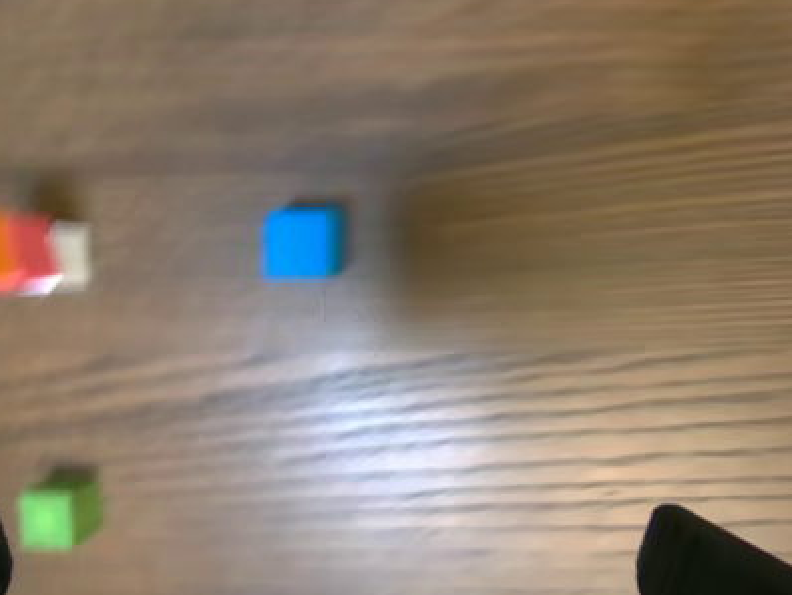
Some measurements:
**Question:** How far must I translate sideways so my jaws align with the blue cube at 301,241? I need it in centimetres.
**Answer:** left by 1.2 centimetres

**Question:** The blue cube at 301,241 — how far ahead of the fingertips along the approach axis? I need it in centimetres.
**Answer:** around 16.4 centimetres

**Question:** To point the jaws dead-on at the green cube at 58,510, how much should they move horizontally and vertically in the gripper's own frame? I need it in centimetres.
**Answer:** left by 12.0 centimetres; down by 12.9 centimetres

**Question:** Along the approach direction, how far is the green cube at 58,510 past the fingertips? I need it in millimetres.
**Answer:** around 141 millimetres

